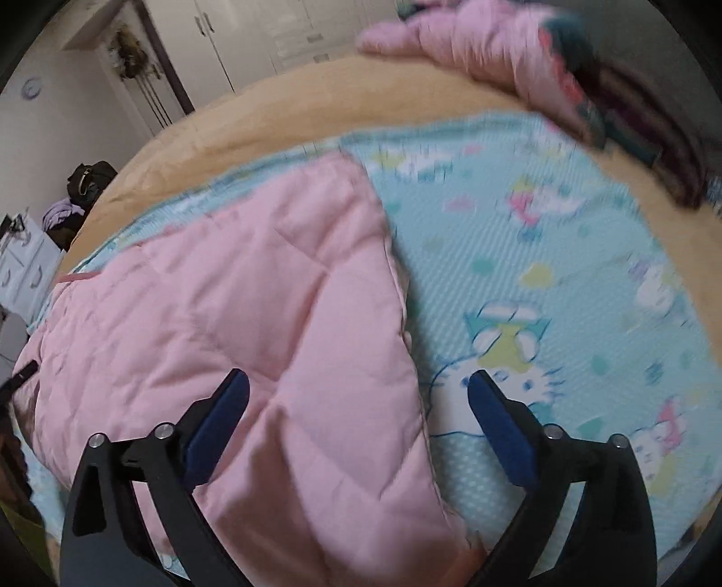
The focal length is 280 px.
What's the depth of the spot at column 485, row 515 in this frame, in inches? 4.8 in.
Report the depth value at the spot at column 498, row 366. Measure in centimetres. 17.8 cm.
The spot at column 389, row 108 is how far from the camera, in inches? 18.5 in.
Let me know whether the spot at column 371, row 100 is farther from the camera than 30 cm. Yes.
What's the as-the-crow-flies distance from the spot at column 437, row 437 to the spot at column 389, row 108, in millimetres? 571 mm.
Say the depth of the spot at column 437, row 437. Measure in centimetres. 16.2 cm.
